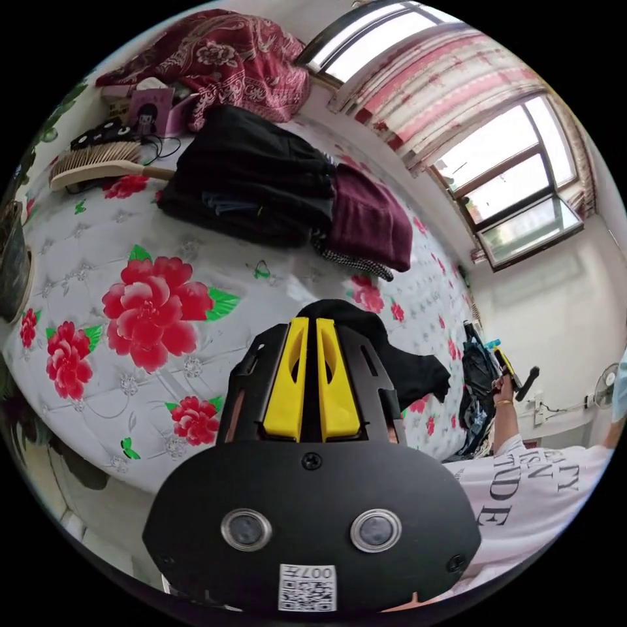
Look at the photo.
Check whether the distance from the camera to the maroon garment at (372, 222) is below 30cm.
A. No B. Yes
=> A. No
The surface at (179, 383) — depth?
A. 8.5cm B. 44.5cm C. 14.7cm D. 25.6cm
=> D. 25.6cm
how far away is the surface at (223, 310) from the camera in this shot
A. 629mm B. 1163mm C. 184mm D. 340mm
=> D. 340mm
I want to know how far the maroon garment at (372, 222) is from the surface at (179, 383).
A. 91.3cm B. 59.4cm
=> B. 59.4cm
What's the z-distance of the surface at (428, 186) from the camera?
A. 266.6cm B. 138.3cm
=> B. 138.3cm
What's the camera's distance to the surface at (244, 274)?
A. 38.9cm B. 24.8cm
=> A. 38.9cm
